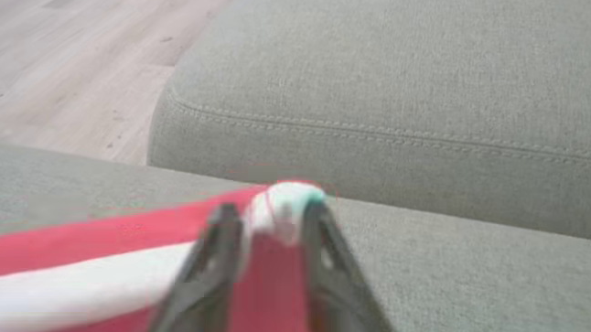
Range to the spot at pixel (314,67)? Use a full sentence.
Seen from the camera, the spot at pixel (314,67) lies at a depth of 37.3 cm.

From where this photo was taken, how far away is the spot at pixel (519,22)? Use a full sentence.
The distance from the camera to the spot at pixel (519,22) comes out to 39.3 cm.

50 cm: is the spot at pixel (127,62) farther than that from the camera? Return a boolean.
true

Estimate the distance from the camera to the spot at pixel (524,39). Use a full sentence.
The depth of the spot at pixel (524,39) is 37.5 cm.

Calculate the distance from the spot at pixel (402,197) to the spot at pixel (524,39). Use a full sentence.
The estimated distance from the spot at pixel (524,39) to the spot at pixel (402,197) is 16.6 cm.

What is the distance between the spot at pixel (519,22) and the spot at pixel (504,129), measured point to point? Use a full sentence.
distance from the spot at pixel (519,22) to the spot at pixel (504,129) is roughly 12.5 cm

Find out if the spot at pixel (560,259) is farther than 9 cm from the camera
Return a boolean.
true

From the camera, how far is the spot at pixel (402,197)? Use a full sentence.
The z-distance from the camera to the spot at pixel (402,197) is 33.6 cm.

